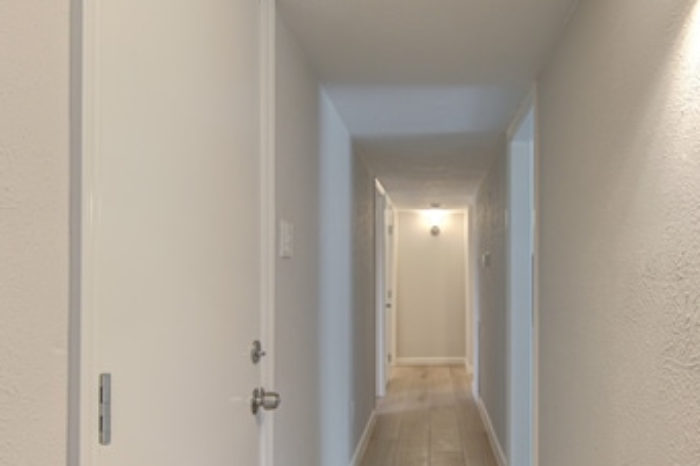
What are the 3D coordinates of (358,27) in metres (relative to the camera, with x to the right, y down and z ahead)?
(0.03, -0.71, 2.17)

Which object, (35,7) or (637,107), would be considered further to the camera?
(637,107)

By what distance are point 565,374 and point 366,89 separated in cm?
155

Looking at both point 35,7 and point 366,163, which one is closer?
point 35,7

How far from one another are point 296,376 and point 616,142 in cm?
139

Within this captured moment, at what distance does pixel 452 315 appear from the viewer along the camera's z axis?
8.44 metres

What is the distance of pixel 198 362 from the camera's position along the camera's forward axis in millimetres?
1329

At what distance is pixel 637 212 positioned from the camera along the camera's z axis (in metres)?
1.40

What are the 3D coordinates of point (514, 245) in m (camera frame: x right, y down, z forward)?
(1.00, 0.08, 3.70)

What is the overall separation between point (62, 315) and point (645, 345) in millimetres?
1177

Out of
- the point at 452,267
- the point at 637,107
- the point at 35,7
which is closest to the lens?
the point at 35,7

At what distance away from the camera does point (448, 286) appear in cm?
845

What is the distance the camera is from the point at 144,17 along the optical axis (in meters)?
1.09

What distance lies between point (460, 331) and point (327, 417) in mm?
5726

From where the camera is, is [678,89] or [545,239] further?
[545,239]

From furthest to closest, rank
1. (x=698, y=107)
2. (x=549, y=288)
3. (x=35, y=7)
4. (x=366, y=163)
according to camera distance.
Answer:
(x=366, y=163), (x=549, y=288), (x=698, y=107), (x=35, y=7)

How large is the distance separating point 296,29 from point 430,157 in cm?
242

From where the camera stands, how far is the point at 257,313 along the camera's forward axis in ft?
5.92

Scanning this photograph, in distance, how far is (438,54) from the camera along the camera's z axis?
2.41m

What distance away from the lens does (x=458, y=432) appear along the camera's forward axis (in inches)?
190

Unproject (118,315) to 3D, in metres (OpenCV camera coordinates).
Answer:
(-0.36, 0.13, 0.98)

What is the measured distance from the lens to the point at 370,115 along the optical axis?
132 inches

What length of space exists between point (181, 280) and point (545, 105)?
183 cm
